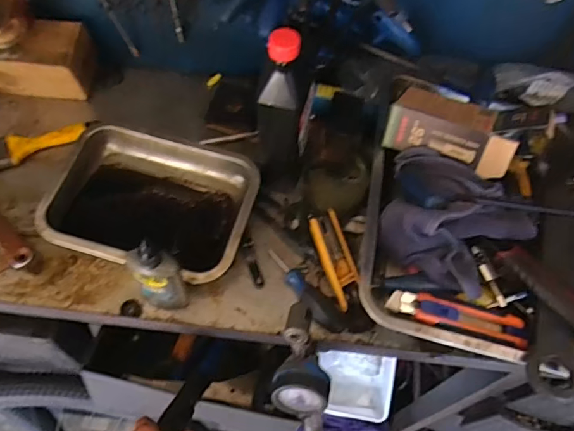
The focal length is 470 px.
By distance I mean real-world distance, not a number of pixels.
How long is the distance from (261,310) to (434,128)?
29.9cm

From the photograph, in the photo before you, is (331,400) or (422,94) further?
(331,400)

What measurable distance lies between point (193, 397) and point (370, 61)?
0.517 m

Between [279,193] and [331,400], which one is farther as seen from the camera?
[331,400]

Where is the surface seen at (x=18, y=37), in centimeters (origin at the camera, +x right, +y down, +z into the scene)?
(-36.1, -23.9, 63.3)

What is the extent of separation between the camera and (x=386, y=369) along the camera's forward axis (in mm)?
1211

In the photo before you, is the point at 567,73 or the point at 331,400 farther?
the point at 331,400

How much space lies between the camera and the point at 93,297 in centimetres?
57.8

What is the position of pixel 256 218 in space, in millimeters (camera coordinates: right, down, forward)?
(-41, 4, 642)

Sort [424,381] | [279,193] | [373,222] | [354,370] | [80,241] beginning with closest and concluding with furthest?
[373,222] → [80,241] → [279,193] → [424,381] → [354,370]

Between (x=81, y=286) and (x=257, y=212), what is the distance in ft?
0.790

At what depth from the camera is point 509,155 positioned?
51.1cm

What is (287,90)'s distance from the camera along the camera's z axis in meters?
0.506

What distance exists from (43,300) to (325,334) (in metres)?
0.345

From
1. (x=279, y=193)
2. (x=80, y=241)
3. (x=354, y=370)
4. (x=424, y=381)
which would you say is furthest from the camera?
(x=354, y=370)

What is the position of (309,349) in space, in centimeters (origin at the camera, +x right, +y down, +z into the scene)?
(2.5, 14.7, 51.9)

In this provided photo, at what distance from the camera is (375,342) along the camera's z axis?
57.9cm

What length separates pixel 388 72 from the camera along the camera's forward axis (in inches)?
26.39

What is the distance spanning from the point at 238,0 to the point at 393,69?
23.3cm

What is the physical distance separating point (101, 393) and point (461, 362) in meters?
0.508

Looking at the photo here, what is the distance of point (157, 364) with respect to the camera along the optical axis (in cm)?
79.2

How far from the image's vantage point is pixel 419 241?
1.596 ft

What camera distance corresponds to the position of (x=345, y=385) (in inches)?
48.53
